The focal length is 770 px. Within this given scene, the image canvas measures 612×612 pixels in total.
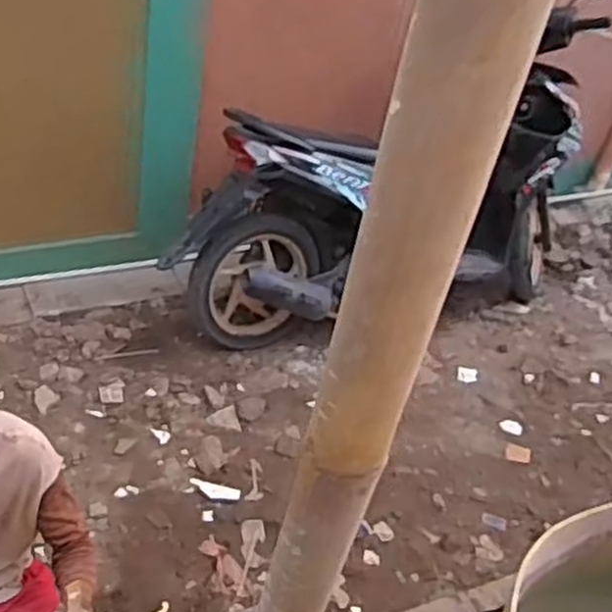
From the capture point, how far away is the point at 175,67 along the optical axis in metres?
2.715

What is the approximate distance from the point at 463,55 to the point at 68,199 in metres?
2.603

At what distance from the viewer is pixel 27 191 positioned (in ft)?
8.980

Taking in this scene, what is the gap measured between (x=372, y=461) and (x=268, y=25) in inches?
97.48

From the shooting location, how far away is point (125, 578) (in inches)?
78.15

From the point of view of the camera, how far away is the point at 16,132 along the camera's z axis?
2630 mm

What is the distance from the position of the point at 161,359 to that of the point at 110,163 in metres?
0.721

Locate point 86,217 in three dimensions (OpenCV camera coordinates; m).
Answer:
(-0.809, -0.325, 2.855)

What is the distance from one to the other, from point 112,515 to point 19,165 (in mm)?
1313

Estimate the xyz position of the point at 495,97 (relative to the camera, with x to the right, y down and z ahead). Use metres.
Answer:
(0.084, -0.093, 0.404)

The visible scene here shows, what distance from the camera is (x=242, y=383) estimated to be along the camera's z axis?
103.15 inches

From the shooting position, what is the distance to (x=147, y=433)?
7.926 feet

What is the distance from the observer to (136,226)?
2.907m

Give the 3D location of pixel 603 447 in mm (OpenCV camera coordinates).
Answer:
(963, 484, 2736)

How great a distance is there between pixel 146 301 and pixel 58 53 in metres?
0.878

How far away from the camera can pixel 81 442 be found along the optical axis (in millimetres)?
2275

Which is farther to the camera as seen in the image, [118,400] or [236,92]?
[236,92]

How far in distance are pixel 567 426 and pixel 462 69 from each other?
2.602m

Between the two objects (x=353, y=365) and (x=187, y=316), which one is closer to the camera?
(x=353, y=365)

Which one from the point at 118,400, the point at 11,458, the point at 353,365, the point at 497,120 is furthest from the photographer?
the point at 118,400

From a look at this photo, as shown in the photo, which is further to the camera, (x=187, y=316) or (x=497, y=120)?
(x=187, y=316)

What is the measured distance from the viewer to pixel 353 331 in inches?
19.42

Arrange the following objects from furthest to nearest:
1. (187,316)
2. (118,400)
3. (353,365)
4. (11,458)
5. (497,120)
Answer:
1. (187,316)
2. (118,400)
3. (11,458)
4. (353,365)
5. (497,120)
